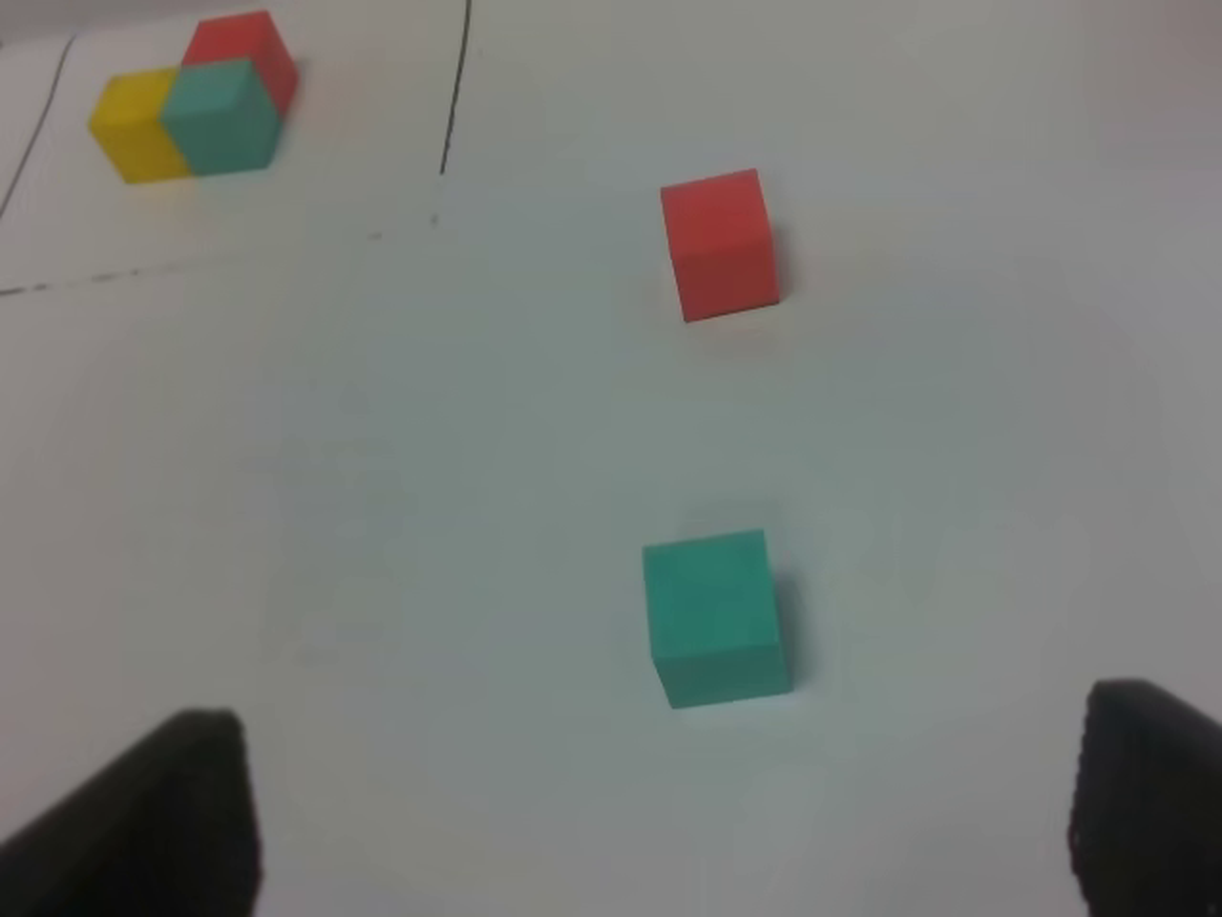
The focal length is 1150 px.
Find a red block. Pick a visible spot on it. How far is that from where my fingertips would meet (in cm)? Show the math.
Where the fingertips would meet: at (651, 761), depth: about 12.0 cm
Red block: at (720, 243), depth: about 44.6 cm
Forward = object depth - fingertip depth = 44.6 - 12.0 = 32.6 cm
Right of the fingertips: about 3.9 cm
Down from the fingertips: about -11.7 cm
Total distance = sqrt(forward^2 + right^2 + down^2) = sqrt(32.6^2 + 3.9^2 + (-11.7)^2) = 34.9 cm
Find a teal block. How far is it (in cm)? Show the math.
Location: (716, 616)
Edges: (703, 539), (728, 701)
Apparent size = sqrt((728 - 703)^2 + (701 - 539)^2) = 164 px
Physical size: about 5.2 cm
Depth = focal length * physical size / apparent size = 1150 * 5.2 / 164 = 36.5 cm
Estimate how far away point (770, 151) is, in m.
0.53
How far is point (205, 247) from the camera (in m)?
0.56
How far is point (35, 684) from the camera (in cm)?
41.8
